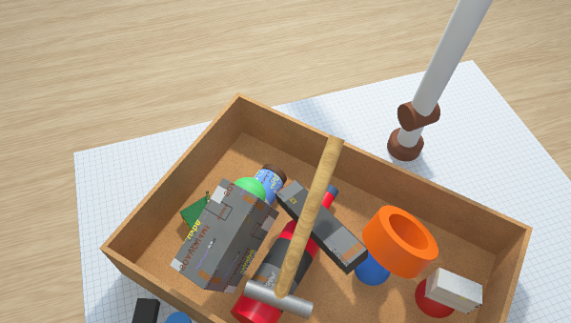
pixel 357,223 rearward offset from pixel 308,309:
187 mm
dist pixel 484,292 to the hammer at 299,240:
378 mm
estimated 3D distance, pixel 478,252 to the box at 324,229:
331 mm
the hammer at 299,240 camera distance:
645 mm
